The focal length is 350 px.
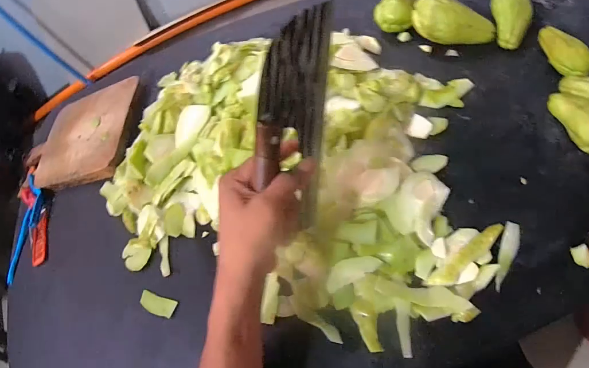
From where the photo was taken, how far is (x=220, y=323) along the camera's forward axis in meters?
0.30

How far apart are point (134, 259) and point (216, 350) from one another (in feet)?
0.83

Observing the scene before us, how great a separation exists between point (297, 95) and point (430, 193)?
195 mm

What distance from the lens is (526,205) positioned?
1.201 feet

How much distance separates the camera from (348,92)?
475 millimetres

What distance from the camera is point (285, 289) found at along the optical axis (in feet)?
1.31

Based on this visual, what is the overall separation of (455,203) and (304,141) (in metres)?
0.20

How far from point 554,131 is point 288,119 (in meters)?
0.38

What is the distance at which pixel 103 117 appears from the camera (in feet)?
2.19

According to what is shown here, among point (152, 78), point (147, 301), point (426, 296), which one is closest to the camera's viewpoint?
point (426, 296)

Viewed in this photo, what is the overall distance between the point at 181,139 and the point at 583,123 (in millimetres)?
583

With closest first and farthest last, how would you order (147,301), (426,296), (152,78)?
(426,296), (147,301), (152,78)

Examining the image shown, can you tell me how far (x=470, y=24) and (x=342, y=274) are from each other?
1.399ft

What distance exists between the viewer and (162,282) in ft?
1.55

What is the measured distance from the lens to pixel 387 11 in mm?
534

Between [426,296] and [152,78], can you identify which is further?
[152,78]

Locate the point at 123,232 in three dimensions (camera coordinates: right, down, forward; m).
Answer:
(-0.284, 0.082, 0.527)

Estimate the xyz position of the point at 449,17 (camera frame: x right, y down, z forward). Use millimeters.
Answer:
(233, -262, 468)

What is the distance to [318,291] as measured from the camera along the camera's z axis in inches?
15.29

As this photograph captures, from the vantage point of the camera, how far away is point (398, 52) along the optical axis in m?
0.55

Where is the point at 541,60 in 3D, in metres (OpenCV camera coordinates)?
(0.419, -0.215, 0.473)
